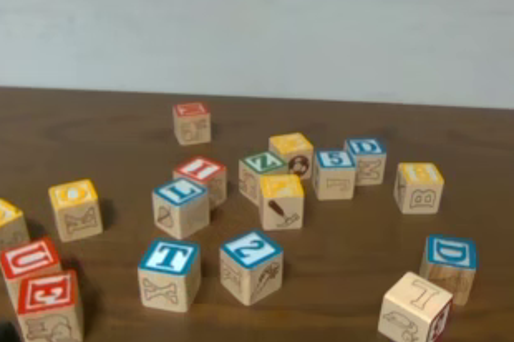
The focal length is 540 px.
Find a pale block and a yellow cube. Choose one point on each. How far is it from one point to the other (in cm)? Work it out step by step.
Pale block: at (417, 302), depth ~ 30.5 cm
Yellow cube: at (73, 196), depth ~ 37.8 cm
Gap in the image plane ~ 23.2 cm
Depth gap = 37.8 - 30.5 = 7.3 cm
Total distance = sqrt(gap in the image plane**2 + depth gap**2) = sqrt(23.2**2 + 7.3**2) = 24.3 cm
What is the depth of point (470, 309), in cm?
34.7
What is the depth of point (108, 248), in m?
0.381
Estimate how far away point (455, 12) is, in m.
0.580
